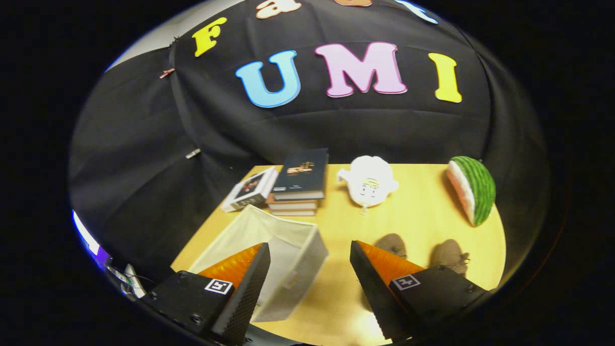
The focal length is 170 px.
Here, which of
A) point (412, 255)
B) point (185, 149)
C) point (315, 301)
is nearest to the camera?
point (315, 301)

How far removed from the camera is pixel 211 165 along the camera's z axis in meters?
1.077

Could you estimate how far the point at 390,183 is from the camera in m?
0.473

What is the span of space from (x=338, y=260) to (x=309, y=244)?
0.588 ft

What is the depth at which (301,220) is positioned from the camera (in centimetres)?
52.9

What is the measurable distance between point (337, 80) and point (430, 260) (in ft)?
2.735

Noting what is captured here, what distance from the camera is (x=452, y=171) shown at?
1.336 ft

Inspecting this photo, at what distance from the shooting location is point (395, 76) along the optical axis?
0.540 meters

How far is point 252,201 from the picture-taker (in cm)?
55.5

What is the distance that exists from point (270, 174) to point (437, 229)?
624 millimetres

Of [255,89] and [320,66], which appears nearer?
[320,66]

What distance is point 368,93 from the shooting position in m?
0.632

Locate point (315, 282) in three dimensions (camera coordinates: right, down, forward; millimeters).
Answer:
(17, 308, 323)

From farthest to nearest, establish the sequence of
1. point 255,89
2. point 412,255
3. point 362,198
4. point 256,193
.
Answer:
1. point 255,89
2. point 256,193
3. point 362,198
4. point 412,255

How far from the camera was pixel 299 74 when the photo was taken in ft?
2.148

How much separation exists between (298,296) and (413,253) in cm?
30.3

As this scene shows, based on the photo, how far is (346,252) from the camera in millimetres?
385

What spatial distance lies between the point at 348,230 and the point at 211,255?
37.7 centimetres

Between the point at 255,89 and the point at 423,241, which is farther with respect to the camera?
the point at 255,89

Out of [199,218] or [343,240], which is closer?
[343,240]

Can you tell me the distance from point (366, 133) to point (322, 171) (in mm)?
385

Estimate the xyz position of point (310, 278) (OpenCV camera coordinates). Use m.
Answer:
(0.006, 0.271, 0.300)

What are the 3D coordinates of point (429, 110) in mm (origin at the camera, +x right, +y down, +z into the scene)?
(580, -354, 578)
